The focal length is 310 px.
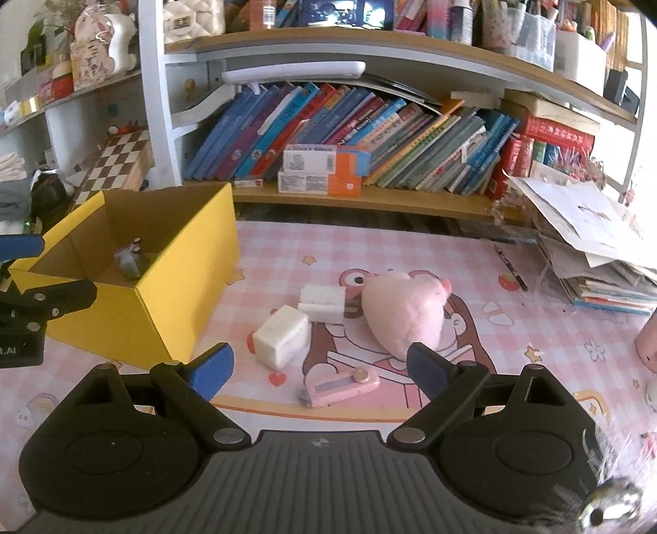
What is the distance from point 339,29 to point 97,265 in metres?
0.514

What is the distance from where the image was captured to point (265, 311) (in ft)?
1.153

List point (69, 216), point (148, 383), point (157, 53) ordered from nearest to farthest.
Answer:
point (148, 383)
point (69, 216)
point (157, 53)

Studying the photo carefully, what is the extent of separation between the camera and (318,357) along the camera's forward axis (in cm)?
30.1

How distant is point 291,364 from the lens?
29.4 centimetres

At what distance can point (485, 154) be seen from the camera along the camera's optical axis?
1.610 ft

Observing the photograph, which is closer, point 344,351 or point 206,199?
point 344,351

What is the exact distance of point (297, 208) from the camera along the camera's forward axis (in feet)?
2.040

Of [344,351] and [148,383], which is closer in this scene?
[148,383]

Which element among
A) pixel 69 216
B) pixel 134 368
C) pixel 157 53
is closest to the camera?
pixel 134 368

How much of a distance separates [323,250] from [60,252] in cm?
38.8

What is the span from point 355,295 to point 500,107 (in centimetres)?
56.1

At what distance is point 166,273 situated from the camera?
24.2 cm

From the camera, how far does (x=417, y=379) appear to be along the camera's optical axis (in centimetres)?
11.8

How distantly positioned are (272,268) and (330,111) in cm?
29.5

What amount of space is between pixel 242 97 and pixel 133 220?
290 millimetres

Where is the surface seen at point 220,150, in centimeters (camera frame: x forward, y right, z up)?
(54.2, -19.0, 23.9)

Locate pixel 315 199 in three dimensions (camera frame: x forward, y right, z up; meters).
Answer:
(0.514, -0.005, 0.127)

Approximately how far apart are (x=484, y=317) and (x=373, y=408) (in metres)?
0.193

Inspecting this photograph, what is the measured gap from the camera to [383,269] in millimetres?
418

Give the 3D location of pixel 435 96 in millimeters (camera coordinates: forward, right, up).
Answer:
(561, 259, 392)

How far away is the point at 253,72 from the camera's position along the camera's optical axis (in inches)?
14.32

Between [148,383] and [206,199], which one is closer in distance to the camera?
[148,383]
